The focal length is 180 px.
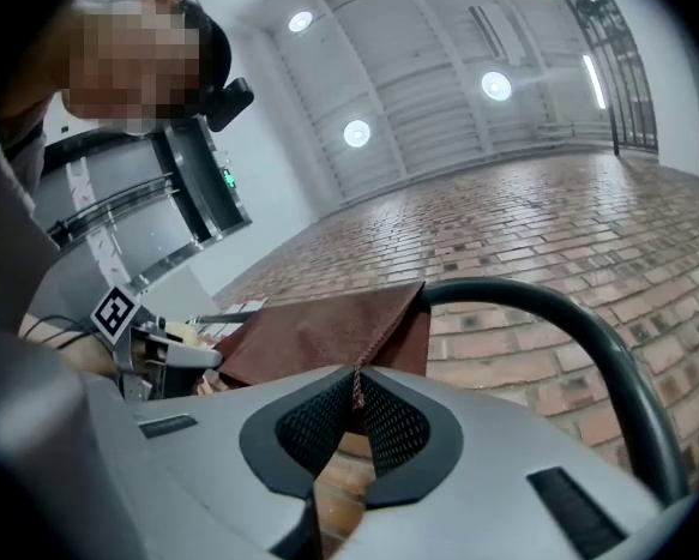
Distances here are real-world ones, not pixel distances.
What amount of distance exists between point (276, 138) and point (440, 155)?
3.617 meters

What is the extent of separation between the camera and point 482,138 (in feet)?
8.930

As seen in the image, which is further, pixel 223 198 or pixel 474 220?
pixel 223 198

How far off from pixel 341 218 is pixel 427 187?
1285mm

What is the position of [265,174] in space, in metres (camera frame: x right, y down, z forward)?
(-1.536, -1.887, 2.846)

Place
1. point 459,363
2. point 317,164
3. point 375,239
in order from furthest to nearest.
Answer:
point 317,164
point 375,239
point 459,363

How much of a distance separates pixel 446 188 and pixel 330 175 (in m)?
3.415

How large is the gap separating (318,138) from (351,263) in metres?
4.697

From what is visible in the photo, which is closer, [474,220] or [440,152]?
[474,220]

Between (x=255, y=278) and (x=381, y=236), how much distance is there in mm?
1194

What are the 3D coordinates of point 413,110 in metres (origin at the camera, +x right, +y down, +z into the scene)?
(1.358, -3.744, 2.958)

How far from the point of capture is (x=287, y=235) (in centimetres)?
314.6

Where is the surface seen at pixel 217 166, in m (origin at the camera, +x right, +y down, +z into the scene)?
(-1.929, -1.619, 2.044)

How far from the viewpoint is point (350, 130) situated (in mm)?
2972

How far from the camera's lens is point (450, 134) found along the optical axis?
2986mm

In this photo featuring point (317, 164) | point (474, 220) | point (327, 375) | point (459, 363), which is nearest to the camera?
point (327, 375)

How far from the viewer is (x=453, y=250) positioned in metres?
0.614

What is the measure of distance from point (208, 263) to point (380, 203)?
240.9 centimetres

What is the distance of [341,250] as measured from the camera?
3.926ft

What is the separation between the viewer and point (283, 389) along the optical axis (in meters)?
0.081

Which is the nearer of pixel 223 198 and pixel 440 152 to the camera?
pixel 223 198

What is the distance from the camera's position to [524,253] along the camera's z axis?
1.373 feet

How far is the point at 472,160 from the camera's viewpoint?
2.991m
